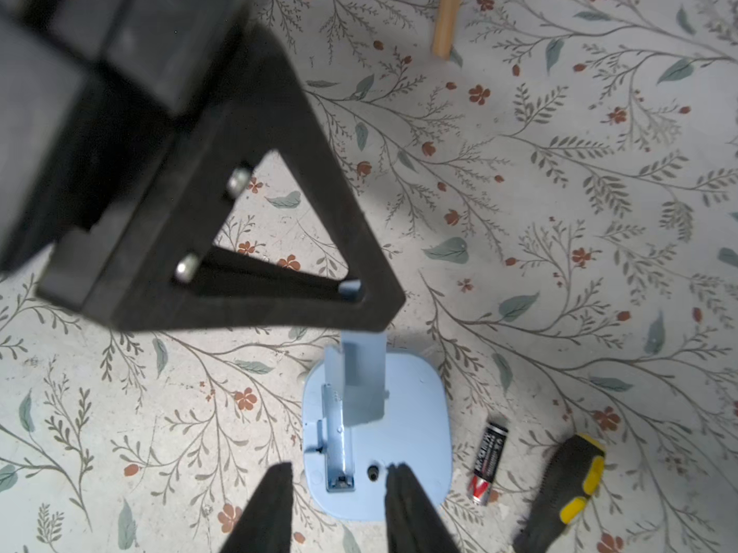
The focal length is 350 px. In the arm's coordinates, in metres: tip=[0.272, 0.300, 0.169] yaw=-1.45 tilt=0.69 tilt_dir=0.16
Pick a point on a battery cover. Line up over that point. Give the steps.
Battery cover: pixel (364, 380)
Where the gripper would land: (352, 413)
Error right in the image ~ 0.006 m
Error up in the image ~ 0.024 m
Image right, in the arm's axes = (cos(yaw), sin(yaw)) = (cos(-1.45), sin(-1.45)) = (0.121, -0.993)
Image up, in the arm's axes = (-sin(yaw), cos(yaw)) = (0.993, 0.121)
Move = error right * image right + error up * image up = 0.006 * (0.121, -0.993) + 0.024 * (0.993, 0.121) = (0.025, -0.003) m
Target = tip + move = (0.272, 0.300) + (0.025, -0.003) = (0.297, 0.297) m
Distance to move = sqrt(0.025**2 + (-0.003)**2) = 0.025 m
Lined up before moving (within 0.02 m)? 0.025 >= 0.02, so no
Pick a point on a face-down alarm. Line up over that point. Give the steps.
Face-down alarm: pixel (415, 409)
Where the gripper would land: (352, 413)
Error right in the image ~ 0.039 m
Error up in the image ~ 0.006 m
Image right, in the arm's axes = (cos(yaw), sin(yaw)) = (cos(-1.45), sin(-1.45)) = (0.121, -0.993)
Image up, in the arm's axes = (-sin(yaw), cos(yaw)) = (0.993, 0.121)
Move = error right * image right + error up * image up = 0.039 * (0.121, -0.993) + 0.006 * (0.993, 0.121) = (0.011, -0.038) m
Target = tip + move = (0.272, 0.300) + (0.011, -0.038) = (0.283, 0.262) m
Distance to move = sqrt(0.011**2 + (-0.038)**2) = 0.040 m
Lined up before moving (within 0.02 m)? 0.040 >= 0.02, so no
